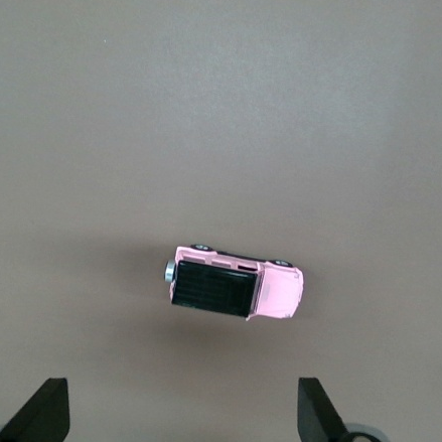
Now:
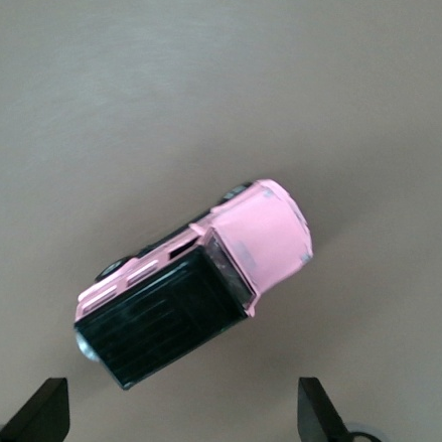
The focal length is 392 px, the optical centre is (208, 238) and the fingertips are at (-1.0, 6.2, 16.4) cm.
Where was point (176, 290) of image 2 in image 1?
[232, 283]
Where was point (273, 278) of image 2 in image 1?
[267, 312]
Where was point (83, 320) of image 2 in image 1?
[183, 261]
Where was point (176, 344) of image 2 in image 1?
[211, 304]
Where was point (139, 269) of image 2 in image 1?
[219, 260]
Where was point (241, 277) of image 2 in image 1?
[256, 299]
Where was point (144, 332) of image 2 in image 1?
[203, 288]
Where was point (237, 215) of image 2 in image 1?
[277, 274]
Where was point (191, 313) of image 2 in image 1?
[230, 297]
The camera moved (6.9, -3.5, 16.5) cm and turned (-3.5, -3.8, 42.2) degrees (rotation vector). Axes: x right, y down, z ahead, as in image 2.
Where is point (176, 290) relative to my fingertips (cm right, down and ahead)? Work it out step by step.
Match in image 1: (232, 283)
Lens distortion: small
With the camera's turn undone = (232, 283) rotated by (3.5, 3.8, -42.2) degrees = (272, 224)
Shift in x = 272 - 176 = 96 px
Pixels from centre = 272 - 208 = 64 px
Depth = (focal length * move right - pixels from centre * move ahead) / shift = (392 * 6.9 - 64 * 16.5) / 96 = (2704.8 - 1056) / 96 = 1648.8 / 96 = 17.2 cm
Right of the camera = (x - centre x) * depth / focal length = (176 - 208) * 17.2 / 392 = -1.4 cm
Down from the camera = (y - centre y) * depth / focal length = (290 - 238) * 17.2 / 392 = 2.3 cm
From the fingertips = (right, down, depth) - fingertips = (-1.4, 2.3, 17.2) - (-1.0, 6.2, 16.4) = (-0.4, -3.9, 0.8) cm
If I closed now, would that point be between the fingertips? no
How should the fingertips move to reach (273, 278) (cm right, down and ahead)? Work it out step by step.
Match in image 1: (267, 312)
Lens distortion: small
With the camera's turn undone = (267, 312) rotated by (3.5, 3.8, -42.2) degrees = (318, 222)
Shift in y = 222 - 278 = -56 px
Pixels from centre = 222 - 238 = -16 px
Depth = (focal length * move down - pixels from centre * move ahead) / shift = (392 * (-3.5) - (-16) * 16.5) / (-56) = (-1372 - (-264)) / (-56) = -1108 / (-56) = 19.8 cm
Right of the camera = (x - centre x) * depth / focal length = (273 - 208) * 19.8 / 392 = 3.3 cm
Down from the camera = (y - centre y) * depth / focal length = (278 - 238) * 19.8 / 392 = 2.0 cm
From the fingertips = (right, down, depth) - fingertips = (3.3, 2.0, 19.8) - (-1.0, 6.2, 16.4) = (4.3, -4.2, 3.4) cm
If I closed now, would that point be between the fingertips? no
